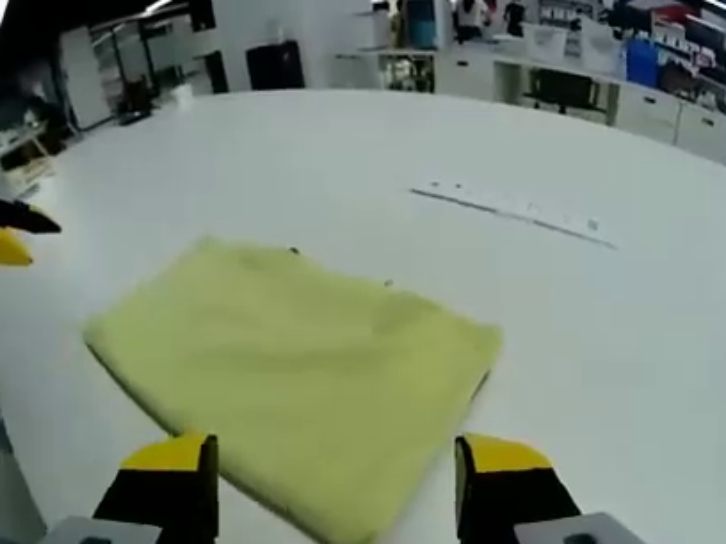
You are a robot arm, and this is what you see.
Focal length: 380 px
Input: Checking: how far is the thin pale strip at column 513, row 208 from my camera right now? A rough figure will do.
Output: About 47 cm.
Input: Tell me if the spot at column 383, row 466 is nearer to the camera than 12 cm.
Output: No.
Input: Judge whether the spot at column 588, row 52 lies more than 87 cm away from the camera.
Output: Yes.
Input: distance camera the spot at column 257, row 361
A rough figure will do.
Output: Estimated at 30 cm.
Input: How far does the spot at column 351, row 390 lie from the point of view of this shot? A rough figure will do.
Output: The camera is 26 cm from the spot at column 351, row 390.
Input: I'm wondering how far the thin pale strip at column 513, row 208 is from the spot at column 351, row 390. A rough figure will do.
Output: ~34 cm
